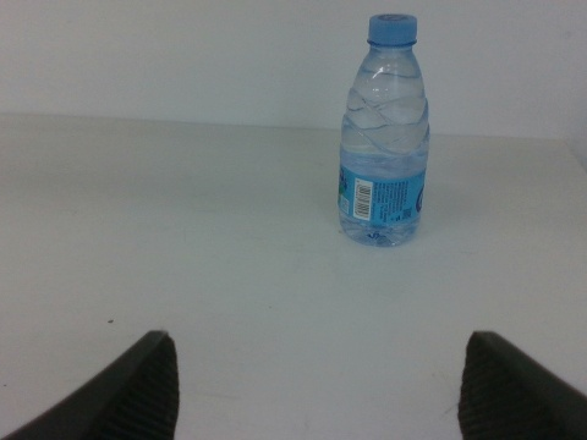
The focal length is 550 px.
Q: The spot at [296, 335] nearer to the lens than the spot at [109, 93]?
A: Yep.
Q: The spot at [177, 133] nearer to the lens than the spot at [396, 300]?
A: Nope.
Q: The spot at [302, 374] nearer to the lens than the spot at [388, 124]?
A: Yep.
Q: How long would a straight line from the spot at [109, 93] to the spot at [302, 374] be? Reply in plain English.
A: Around 47.6 centimeters, point to point.
Q: In this picture, how far from the camera is the spot at [347, 245]? Reply in plain English.
A: The depth is 43.1 centimeters.
